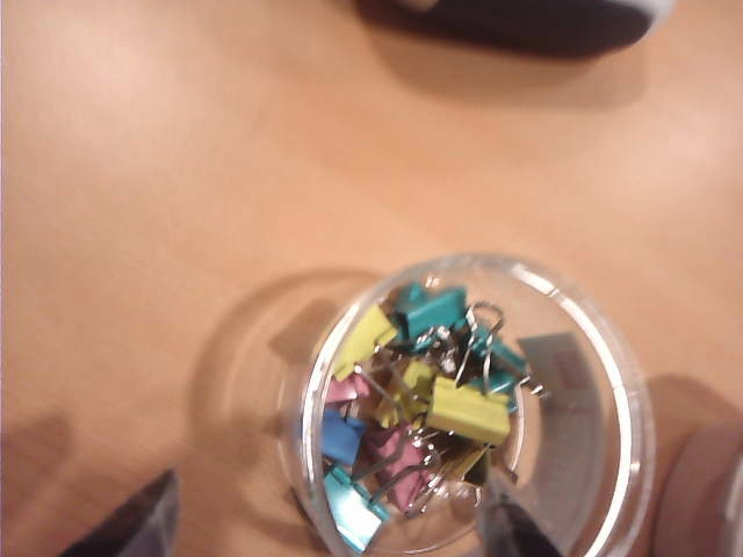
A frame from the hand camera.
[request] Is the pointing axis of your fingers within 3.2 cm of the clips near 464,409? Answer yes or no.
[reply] no
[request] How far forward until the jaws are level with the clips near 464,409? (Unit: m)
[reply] 0.064
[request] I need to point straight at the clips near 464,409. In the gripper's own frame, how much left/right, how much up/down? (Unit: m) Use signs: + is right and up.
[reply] 0.036, -0.039
